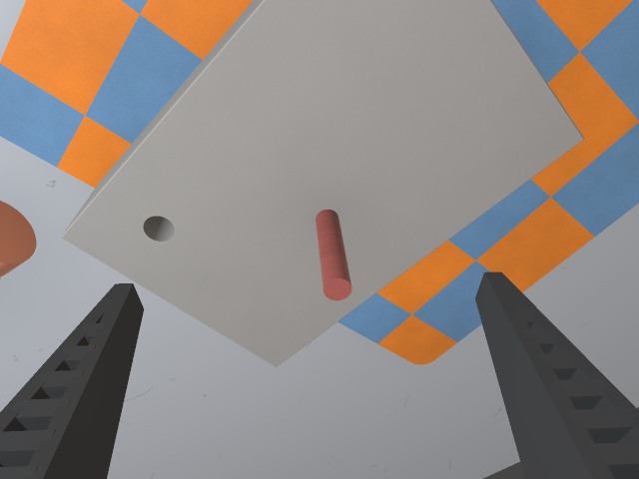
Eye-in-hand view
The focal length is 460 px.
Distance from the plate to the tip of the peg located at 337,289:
4.1 centimeters
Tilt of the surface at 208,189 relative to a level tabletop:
0 deg
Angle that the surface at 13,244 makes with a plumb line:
0 deg
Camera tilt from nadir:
34 deg
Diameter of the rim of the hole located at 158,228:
1.1 centimeters
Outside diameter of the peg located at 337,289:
0.9 centimeters
